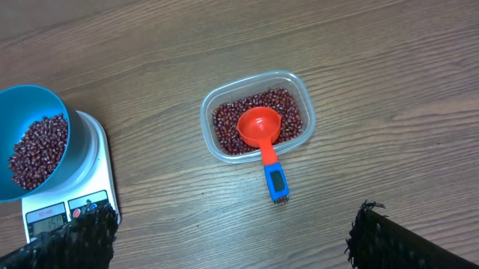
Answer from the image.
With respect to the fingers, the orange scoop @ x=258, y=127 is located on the right.
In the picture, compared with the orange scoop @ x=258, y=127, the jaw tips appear lower.
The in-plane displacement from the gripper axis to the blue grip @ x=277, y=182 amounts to 0.05 m right and 0.11 m down.
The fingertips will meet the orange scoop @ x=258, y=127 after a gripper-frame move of 0.03 m right, 0.08 m down and 0.28 m forward.
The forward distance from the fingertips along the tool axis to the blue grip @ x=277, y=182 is 0.17 m.
